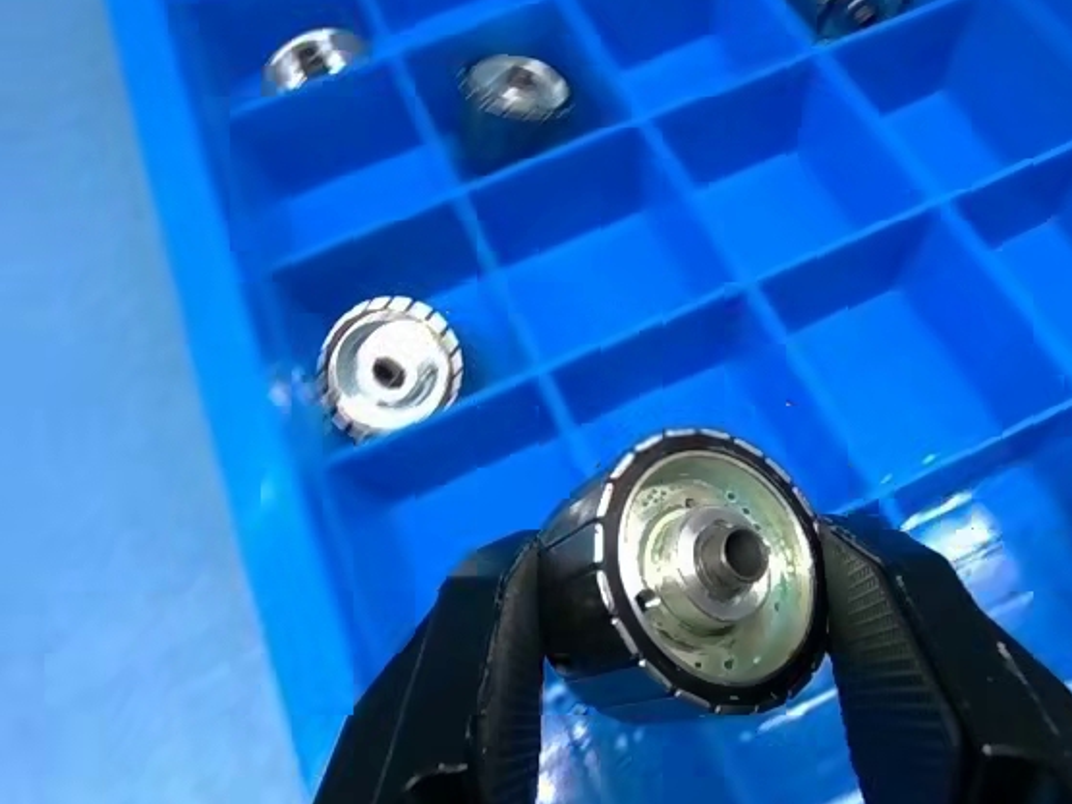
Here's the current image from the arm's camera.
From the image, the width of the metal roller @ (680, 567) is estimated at 3.7cm.
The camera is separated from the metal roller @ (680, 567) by 9.4cm.
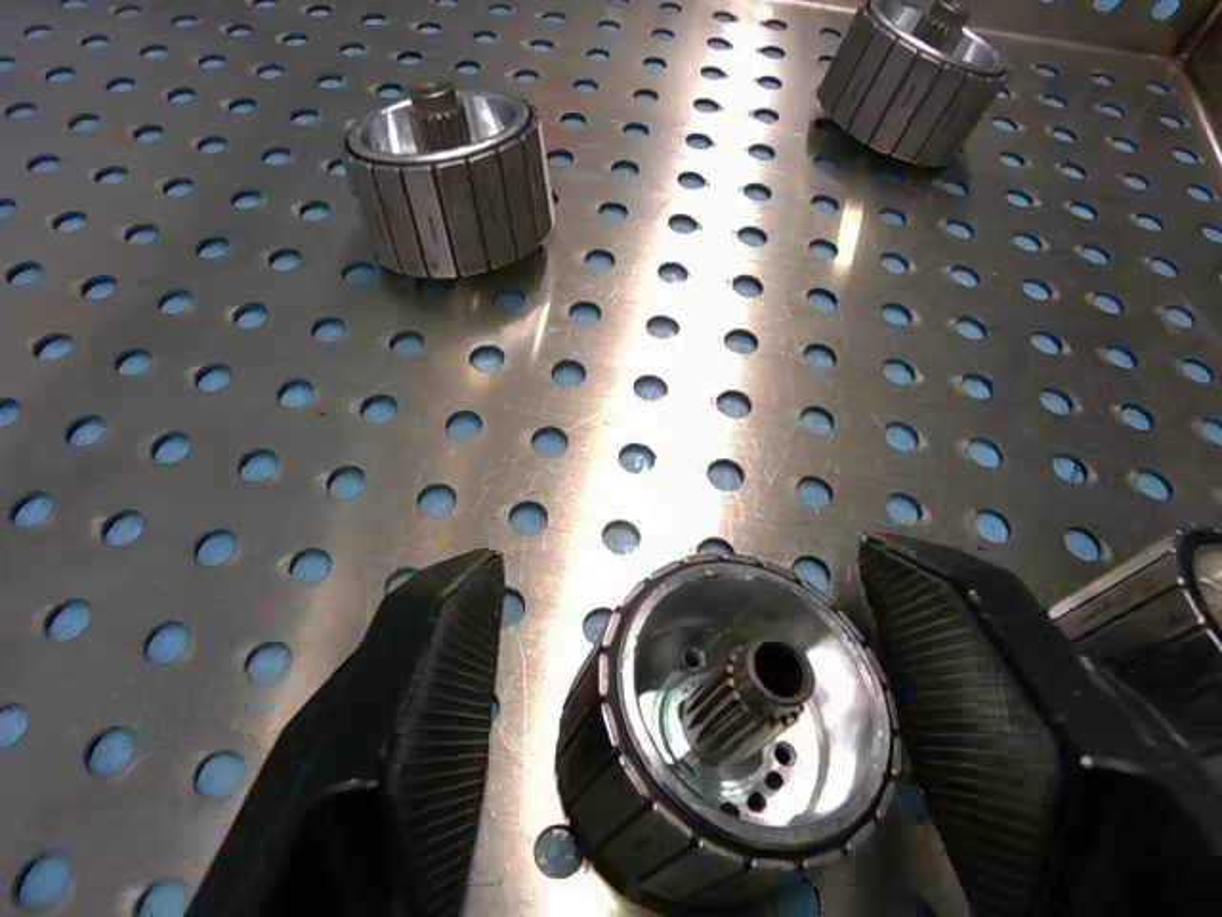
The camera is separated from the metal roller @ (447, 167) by 13.7cm.
